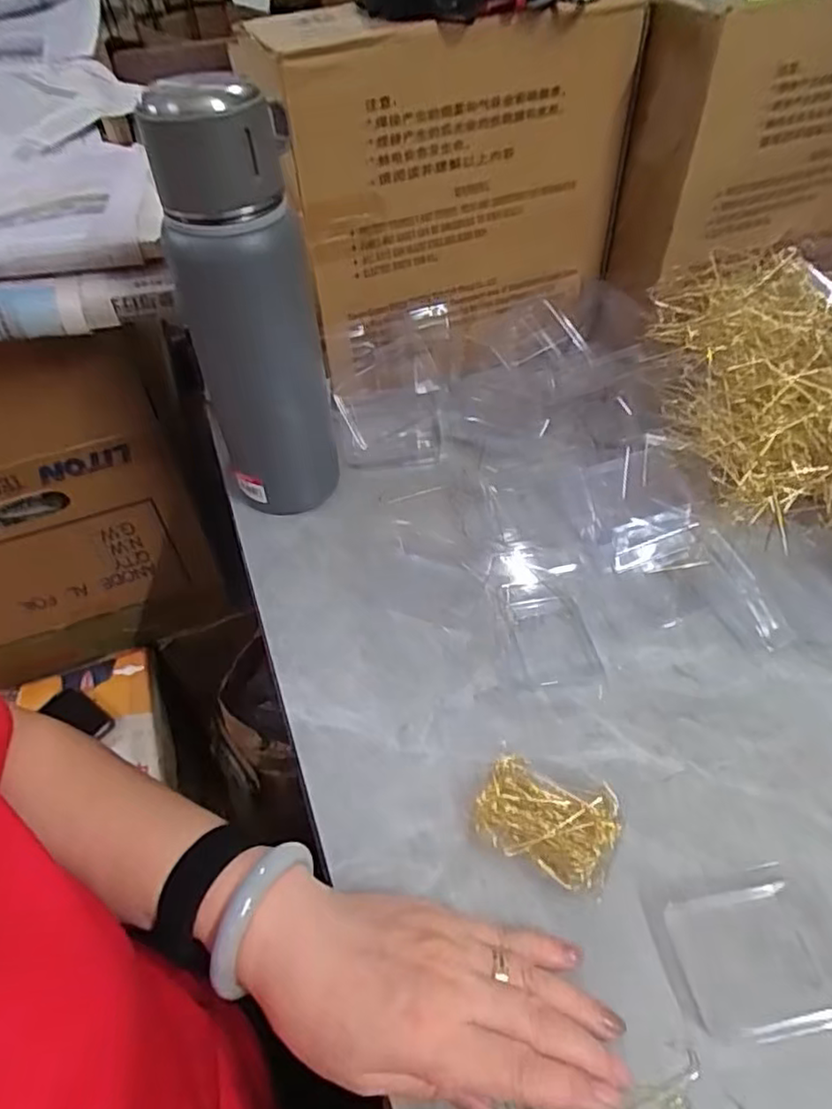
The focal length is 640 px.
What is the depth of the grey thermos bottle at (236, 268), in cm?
42.7
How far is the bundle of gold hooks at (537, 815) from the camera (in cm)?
34.3
